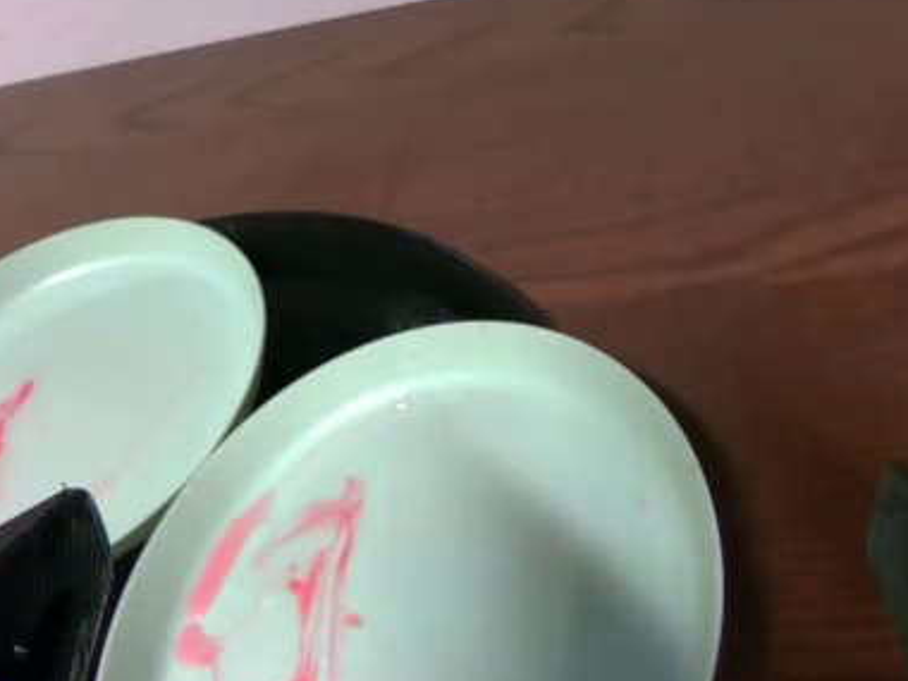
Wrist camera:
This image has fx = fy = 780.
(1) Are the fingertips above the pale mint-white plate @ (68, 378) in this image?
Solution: no
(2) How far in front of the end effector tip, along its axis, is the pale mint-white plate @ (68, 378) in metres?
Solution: about 0.212 meters
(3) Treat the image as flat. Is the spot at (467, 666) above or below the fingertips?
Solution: below
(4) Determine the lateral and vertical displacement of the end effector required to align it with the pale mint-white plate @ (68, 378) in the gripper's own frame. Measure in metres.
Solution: 0.176 meters left, then 0.117 meters down
